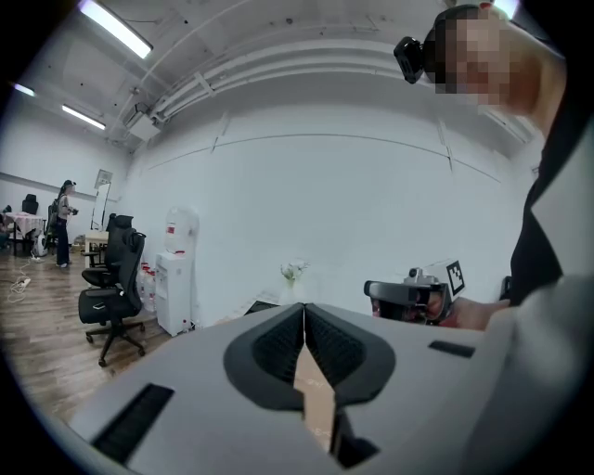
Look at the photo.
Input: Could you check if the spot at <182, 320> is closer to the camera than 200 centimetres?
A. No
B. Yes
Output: B.
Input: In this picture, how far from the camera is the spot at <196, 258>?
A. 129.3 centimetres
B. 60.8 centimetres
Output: A.
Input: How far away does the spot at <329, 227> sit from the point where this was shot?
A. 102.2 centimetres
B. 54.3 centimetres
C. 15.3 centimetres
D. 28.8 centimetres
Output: A.
